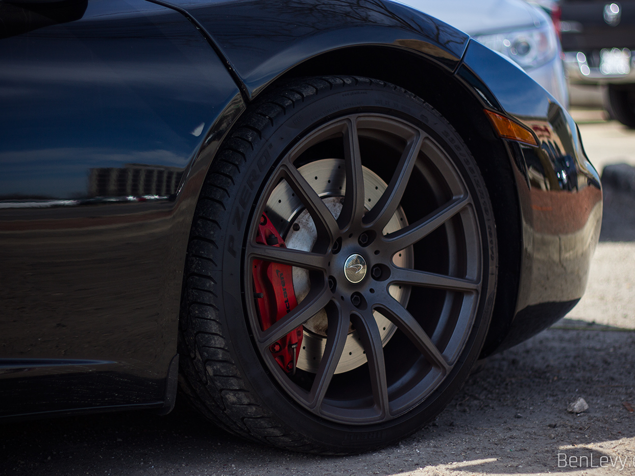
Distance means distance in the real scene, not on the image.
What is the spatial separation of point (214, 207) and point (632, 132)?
9554 millimetres

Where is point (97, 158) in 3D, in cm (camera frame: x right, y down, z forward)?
(-44, -16, 130)

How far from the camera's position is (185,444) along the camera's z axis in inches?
69.6

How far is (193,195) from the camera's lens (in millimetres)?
1410

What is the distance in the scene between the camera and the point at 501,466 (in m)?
1.61

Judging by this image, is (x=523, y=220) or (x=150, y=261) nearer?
(x=150, y=261)

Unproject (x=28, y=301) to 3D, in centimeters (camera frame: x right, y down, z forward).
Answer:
(-57, 13, 128)

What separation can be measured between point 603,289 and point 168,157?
2.88 m

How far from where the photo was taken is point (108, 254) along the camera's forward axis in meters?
1.33

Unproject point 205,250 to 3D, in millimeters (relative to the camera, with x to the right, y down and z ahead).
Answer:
(-251, 28, 1452)

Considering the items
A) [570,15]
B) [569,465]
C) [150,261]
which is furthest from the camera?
[570,15]

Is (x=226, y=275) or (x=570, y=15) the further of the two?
(x=570, y=15)

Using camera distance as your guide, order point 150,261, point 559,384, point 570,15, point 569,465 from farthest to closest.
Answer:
point 570,15
point 559,384
point 569,465
point 150,261

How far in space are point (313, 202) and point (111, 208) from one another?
19.6 inches

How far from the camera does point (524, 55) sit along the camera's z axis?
353 cm

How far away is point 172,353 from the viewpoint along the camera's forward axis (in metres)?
1.44

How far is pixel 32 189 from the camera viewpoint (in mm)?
1244

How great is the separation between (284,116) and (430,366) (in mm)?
810

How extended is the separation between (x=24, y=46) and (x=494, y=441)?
4.96 ft

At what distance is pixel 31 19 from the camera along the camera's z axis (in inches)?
51.1

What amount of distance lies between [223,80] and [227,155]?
170 millimetres

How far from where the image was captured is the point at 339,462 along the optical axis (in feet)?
5.39
